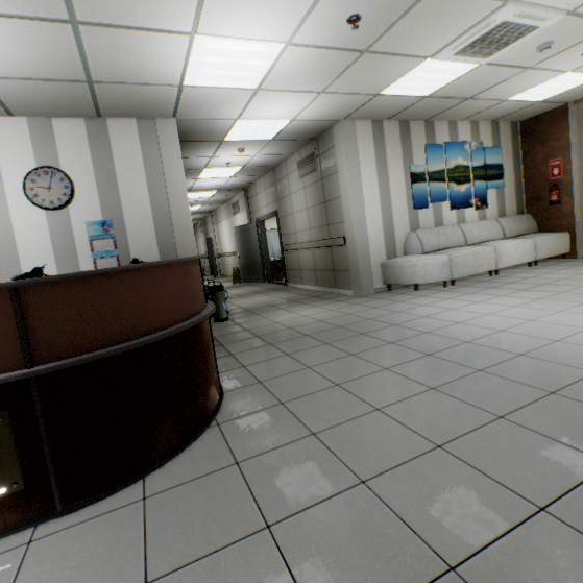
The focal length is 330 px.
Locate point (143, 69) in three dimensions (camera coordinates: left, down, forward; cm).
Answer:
(162, -243, 345)

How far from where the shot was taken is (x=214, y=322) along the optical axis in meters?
5.87

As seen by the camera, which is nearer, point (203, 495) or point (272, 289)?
point (203, 495)

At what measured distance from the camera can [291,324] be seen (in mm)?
5000

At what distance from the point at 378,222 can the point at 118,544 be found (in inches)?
242

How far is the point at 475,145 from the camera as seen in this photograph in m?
7.48

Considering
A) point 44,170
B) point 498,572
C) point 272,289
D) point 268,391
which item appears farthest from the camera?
point 272,289

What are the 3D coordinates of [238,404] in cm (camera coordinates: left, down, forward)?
(43, 88, 267)

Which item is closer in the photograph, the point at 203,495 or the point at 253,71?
the point at 203,495

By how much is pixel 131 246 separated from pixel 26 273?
2.91 m

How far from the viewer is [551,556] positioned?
125 centimetres

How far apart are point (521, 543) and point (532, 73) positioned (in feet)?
21.5

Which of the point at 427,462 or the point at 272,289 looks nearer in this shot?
the point at 427,462

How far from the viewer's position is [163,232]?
4.90 metres

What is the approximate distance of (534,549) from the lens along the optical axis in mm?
1284

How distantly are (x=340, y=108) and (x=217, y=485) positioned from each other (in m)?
5.62

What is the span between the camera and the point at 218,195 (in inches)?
470

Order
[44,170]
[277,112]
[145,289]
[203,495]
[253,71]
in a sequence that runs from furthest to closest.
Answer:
1. [277,112]
2. [44,170]
3. [253,71]
4. [145,289]
5. [203,495]

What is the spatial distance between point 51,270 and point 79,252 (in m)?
0.42

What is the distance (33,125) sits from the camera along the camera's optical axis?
13.5 feet

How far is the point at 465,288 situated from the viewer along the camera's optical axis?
19.7 ft

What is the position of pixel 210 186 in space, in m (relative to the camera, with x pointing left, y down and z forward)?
(2.53, -3.28, 10.06)

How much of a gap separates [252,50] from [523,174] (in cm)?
767
